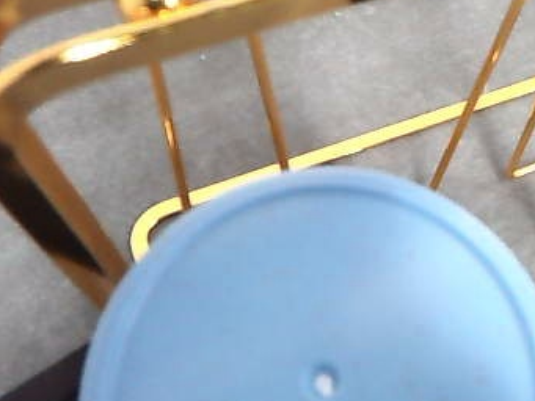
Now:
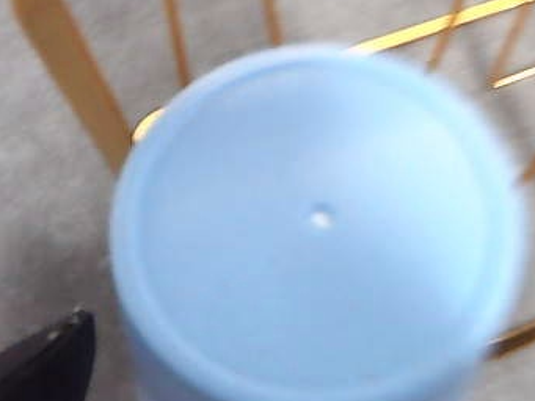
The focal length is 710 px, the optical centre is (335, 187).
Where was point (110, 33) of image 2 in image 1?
[111, 124]
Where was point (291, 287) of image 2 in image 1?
out of view
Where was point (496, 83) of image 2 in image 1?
[514, 173]
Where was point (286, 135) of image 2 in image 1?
[285, 287]
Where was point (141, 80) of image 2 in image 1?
[142, 173]
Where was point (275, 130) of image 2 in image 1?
[272, 281]
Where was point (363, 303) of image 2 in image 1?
out of view
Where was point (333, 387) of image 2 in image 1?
out of view
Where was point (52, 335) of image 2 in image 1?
on the gripper
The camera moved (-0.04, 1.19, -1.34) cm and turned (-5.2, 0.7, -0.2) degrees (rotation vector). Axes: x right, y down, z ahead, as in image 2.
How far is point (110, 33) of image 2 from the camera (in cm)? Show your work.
Same point in image 1: (111, 124)
Lens distortion: small
Without the rotation = (111, 124) rotated by (5.2, -0.7, 0.2) degrees = (99, 57)
Parallax in y = 57 − 33 = 24 px
Pixels from centre = 57 − 187 = -130 px
Depth = (focal length × move down − pixels from centre × move ahead) ÷ parallax = (710 × 1.19 − (-130) × (-1.34)) ÷ 24 = (844.9 − 174.2) ÷ 24 = 670.7 ÷ 24 = 27.9 cm
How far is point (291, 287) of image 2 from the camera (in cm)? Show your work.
Same point in image 1: out of view, so can't triangulate
Depth by eye ≈ 9.5 cm
